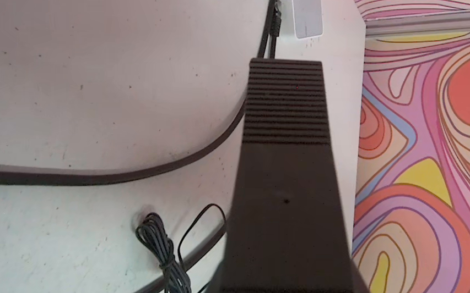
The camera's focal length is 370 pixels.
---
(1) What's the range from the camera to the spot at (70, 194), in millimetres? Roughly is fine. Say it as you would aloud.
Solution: Two hundred forty-one millimetres.
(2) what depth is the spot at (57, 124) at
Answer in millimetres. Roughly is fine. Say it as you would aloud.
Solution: Two hundred twenty-eight millimetres.
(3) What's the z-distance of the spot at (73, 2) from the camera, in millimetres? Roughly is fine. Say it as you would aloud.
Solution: Two hundred twenty-six millimetres.
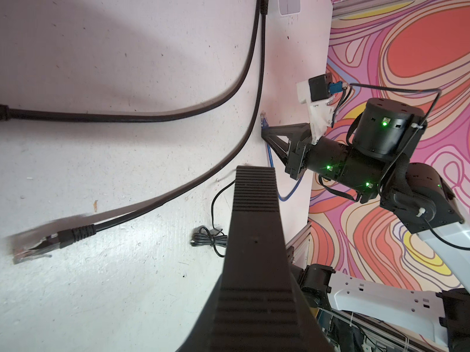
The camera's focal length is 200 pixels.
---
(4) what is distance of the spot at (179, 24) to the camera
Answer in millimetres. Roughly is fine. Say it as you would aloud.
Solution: Two hundred thirteen millimetres.
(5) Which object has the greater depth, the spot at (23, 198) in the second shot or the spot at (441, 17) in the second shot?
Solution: The spot at (441, 17) in the second shot.
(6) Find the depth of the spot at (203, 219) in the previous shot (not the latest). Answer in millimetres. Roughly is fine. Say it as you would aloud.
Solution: Three hundred forty-eight millimetres.
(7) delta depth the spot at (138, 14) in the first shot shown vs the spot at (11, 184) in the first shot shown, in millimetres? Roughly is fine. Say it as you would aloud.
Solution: Fifty-two millimetres.
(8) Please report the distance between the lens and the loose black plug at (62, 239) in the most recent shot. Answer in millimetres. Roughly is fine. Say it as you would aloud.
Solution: One hundred fifty-nine millimetres.
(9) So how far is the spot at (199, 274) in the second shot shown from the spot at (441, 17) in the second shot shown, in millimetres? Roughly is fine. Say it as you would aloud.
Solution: Eight hundred seventy-one millimetres.
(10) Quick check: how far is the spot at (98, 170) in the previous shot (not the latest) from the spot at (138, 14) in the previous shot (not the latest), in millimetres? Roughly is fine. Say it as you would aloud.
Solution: One hundred three millimetres.
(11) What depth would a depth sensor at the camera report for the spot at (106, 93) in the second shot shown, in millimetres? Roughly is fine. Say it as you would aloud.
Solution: One hundred seventy-five millimetres.
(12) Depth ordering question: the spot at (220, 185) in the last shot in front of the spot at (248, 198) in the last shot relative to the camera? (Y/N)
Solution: N.
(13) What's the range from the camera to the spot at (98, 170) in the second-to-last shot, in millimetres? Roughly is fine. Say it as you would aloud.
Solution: Two hundred fifty-five millimetres.
